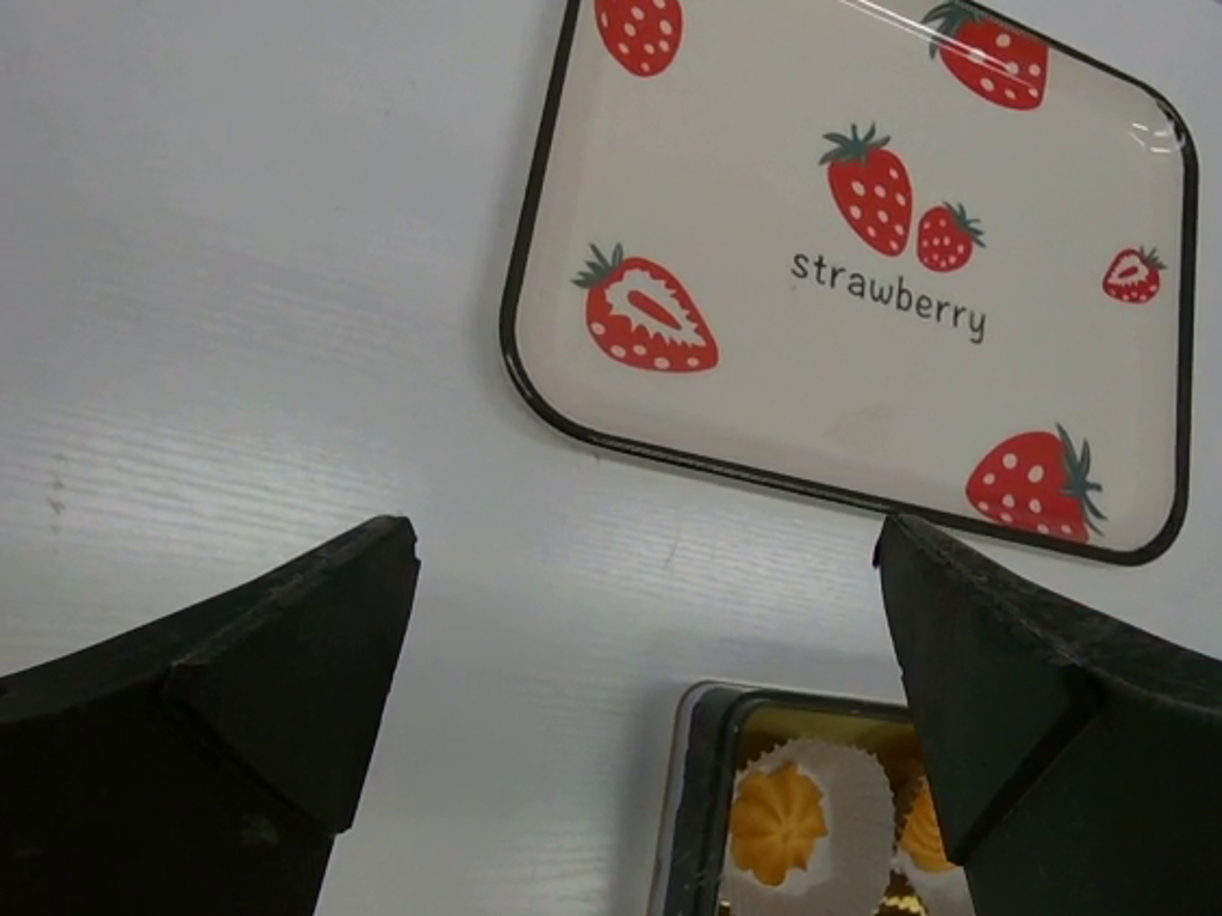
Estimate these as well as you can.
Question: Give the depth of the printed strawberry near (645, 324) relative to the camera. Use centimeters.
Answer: 35.0 centimeters

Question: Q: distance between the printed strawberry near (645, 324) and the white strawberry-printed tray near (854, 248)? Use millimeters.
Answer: 112 millimeters

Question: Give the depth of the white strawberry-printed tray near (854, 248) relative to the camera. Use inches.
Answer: 15.5 inches

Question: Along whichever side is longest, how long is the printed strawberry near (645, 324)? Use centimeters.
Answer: 6.7 centimeters

